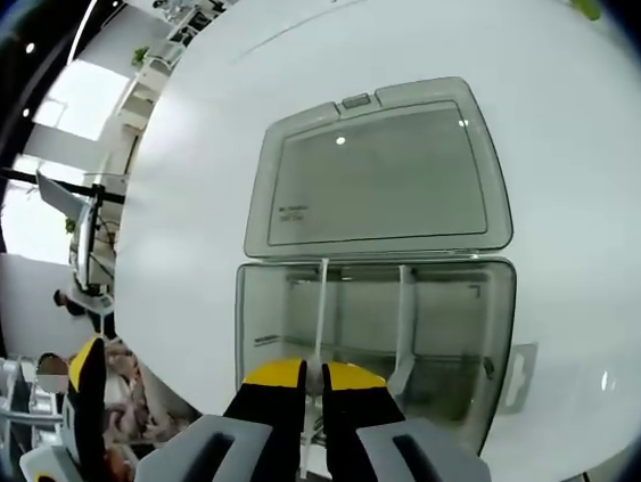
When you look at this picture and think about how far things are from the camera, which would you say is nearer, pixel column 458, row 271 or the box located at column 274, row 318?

Pixel column 458, row 271.

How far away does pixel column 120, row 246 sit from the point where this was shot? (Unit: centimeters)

About 49.6 cm.

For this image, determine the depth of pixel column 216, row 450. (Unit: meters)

About 0.040 m.

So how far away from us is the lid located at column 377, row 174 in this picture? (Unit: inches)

About 5.5 in.

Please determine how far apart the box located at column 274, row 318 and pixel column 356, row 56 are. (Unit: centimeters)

About 27.0 cm.

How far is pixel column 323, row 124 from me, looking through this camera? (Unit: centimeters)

About 16.5 cm.

